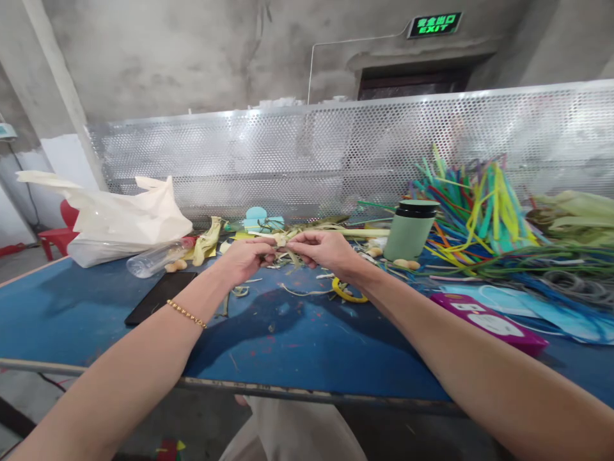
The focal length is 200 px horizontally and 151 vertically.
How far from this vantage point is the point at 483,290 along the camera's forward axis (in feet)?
1.468

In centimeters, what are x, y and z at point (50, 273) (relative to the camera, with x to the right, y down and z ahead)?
(-61.9, 14.3, 32.1)

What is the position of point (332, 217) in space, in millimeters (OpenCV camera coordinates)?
(78, -61, 768)

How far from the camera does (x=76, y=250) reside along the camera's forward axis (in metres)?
0.347

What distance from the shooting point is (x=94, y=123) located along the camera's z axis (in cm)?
46.9

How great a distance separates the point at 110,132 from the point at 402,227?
920mm

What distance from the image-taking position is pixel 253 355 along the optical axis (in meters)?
0.237

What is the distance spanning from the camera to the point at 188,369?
0.660 ft

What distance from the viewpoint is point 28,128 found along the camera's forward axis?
1303mm

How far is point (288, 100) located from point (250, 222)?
6.713 ft

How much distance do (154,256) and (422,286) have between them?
550 millimetres

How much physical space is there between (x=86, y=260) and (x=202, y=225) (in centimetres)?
40.0

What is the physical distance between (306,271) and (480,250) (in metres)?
0.445

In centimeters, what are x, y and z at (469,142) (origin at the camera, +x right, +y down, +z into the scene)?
(45.0, -34.4, 77.3)

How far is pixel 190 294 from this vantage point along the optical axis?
8.90 inches

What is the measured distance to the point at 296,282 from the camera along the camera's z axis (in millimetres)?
417

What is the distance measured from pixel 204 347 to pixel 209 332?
2.9cm

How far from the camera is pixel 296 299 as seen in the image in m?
0.364
